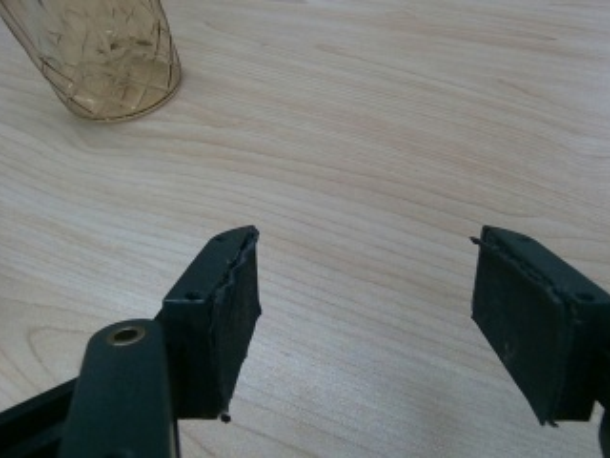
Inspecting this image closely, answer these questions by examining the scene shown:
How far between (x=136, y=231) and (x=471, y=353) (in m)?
0.150

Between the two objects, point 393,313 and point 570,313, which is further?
point 393,313

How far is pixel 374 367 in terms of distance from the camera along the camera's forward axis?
144 mm

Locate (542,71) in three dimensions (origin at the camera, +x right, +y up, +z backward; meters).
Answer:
(0.141, 0.093, -0.235)

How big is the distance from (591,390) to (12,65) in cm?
36.0

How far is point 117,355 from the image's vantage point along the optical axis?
0.212 feet

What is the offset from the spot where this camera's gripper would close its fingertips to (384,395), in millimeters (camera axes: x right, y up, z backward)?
(11, -50, -27)

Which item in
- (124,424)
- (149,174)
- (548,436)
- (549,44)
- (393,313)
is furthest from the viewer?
(549,44)

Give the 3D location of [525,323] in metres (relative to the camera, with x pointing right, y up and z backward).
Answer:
(0.044, -0.019, -0.079)

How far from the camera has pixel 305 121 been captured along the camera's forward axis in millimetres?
227

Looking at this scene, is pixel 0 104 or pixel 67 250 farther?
pixel 0 104

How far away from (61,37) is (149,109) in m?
0.052

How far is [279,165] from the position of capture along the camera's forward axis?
209 millimetres

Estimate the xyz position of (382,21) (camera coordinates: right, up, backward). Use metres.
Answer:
(0.054, 0.144, -0.284)

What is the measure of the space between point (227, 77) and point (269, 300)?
0.159m

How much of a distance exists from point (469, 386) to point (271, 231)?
0.100 m

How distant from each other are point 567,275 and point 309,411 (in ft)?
0.311

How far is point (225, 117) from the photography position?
0.236m

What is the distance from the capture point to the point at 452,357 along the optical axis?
0.470ft

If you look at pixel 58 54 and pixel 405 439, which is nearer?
pixel 405 439

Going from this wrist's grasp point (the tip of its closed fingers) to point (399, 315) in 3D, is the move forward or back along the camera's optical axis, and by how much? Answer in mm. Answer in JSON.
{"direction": "forward", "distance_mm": 43}

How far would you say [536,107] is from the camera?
0.217 m

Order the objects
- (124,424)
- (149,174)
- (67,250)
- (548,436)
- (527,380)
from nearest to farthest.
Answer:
(124,424), (527,380), (548,436), (67,250), (149,174)

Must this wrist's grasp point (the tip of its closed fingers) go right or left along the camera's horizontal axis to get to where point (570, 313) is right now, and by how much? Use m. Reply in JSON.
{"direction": "right", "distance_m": 0.029}

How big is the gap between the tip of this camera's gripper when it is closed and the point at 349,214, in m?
0.076

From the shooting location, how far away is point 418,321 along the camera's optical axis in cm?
15.2

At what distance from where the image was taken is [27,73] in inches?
11.13
